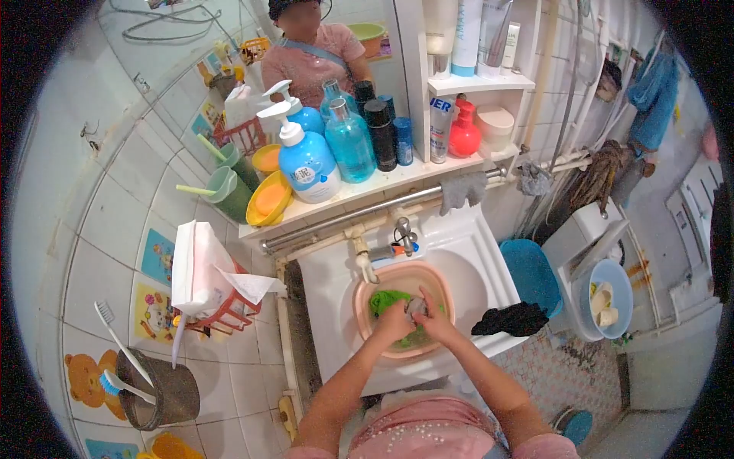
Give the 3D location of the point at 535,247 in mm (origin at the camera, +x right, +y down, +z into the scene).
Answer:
(869, 26, 1024)

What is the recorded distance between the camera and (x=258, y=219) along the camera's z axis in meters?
0.418

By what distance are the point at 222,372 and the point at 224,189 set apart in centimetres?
32.3

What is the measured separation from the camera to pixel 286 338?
21.21 inches

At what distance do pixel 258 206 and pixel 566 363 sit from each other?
1838mm

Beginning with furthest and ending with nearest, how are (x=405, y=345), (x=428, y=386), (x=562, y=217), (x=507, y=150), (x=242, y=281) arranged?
(x=562, y=217), (x=405, y=345), (x=428, y=386), (x=507, y=150), (x=242, y=281)

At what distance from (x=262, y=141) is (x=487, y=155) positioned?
551mm

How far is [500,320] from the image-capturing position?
0.546 meters

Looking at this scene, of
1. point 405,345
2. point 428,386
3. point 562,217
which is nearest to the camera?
point 428,386

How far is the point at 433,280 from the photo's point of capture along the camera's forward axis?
67.0cm

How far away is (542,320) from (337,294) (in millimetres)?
597

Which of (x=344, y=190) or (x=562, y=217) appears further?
(x=562, y=217)

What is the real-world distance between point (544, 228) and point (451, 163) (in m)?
0.951

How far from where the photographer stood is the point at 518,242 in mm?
1040

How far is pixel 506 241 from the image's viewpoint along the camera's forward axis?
3.448 ft

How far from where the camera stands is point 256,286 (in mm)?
265

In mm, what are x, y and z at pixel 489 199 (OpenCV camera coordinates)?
(421, -153, 753)

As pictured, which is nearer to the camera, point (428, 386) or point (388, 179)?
point (388, 179)

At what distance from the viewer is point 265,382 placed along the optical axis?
1.352 ft

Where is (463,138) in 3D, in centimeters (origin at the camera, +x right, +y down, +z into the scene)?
(17.0, -19.0, 37.7)

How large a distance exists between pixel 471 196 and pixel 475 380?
0.400 metres

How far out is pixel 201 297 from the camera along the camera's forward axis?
0.657ft

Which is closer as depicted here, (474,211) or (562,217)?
(474,211)
